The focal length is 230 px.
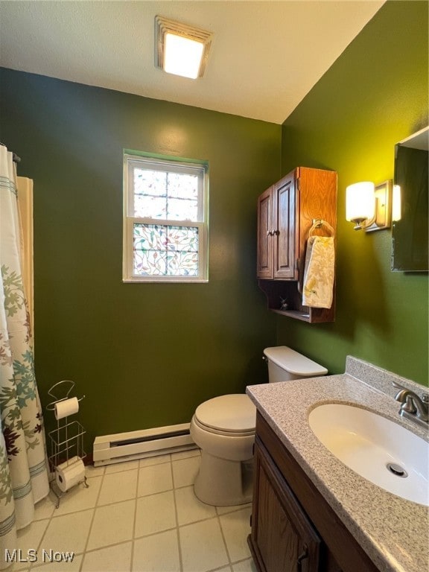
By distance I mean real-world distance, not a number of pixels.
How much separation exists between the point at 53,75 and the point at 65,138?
0.37m

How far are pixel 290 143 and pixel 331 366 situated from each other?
1594 mm

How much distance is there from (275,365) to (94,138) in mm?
1931

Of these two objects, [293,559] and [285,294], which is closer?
[293,559]

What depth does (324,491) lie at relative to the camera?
56 cm

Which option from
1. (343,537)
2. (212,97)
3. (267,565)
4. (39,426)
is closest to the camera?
(343,537)

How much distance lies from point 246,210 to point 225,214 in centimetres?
18

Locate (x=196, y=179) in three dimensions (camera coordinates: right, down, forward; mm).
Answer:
(-138, -841, 1826)

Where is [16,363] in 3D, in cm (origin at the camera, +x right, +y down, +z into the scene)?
(-106, 41, 124)

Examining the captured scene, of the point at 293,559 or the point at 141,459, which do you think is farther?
the point at 141,459

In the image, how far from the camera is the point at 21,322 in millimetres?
1248

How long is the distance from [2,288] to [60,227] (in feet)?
1.71

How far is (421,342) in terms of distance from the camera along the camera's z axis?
0.89 meters

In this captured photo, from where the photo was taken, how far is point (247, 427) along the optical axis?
4.16 ft

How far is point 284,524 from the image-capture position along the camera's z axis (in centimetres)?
75

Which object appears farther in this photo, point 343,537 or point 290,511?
point 290,511

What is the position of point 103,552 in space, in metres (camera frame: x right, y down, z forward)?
(-0.52, 1.24, 1.08)

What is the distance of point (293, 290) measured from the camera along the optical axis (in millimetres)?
1734

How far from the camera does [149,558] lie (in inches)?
41.5

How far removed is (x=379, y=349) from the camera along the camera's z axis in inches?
41.5

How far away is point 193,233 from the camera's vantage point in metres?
1.81

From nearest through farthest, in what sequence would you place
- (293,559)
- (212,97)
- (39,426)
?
1. (293,559)
2. (39,426)
3. (212,97)

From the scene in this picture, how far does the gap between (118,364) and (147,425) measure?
20.0 inches
